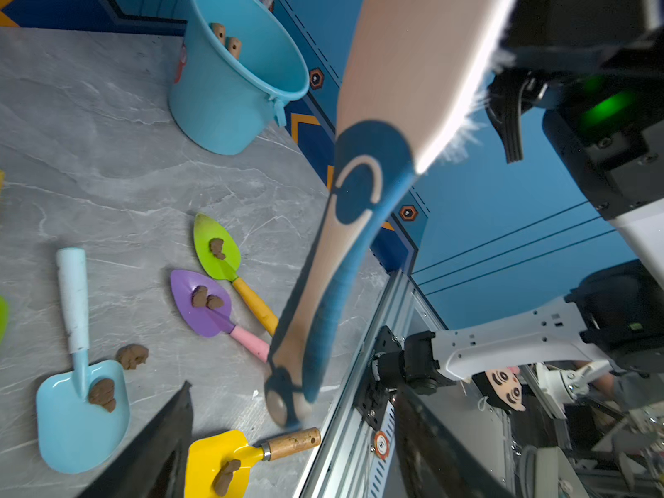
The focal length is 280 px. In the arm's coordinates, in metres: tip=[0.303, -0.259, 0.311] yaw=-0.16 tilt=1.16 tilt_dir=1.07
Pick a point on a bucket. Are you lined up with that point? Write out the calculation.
Bucket: pixel (233, 86)
Where the gripper would land if lowered straight down: (296, 402)
Gap right in the image ~ -0.003 m
Gap up in the image ~ 0.375 m
Image right, in the arm's axes = (cos(yaw), sin(yaw)) = (cos(-0.16), sin(-0.16)) = (0.987, -0.159)
Image up, in the arm's axes = (-sin(yaw), cos(yaw)) = (0.159, 0.987)
Move = gap right * image right + gap up * image up = -0.003 * (0.987, -0.159) + 0.375 * (0.159, 0.987) = (0.057, 0.371) m
Goal = tip + move = (0.303, -0.259) + (0.057, 0.371) = (0.360, 0.112) m
Distance to move = sqrt(0.057**2 + 0.371**2) = 0.375 m
Lined up (within 0.02 m)? 0.375 >= 0.02, so no
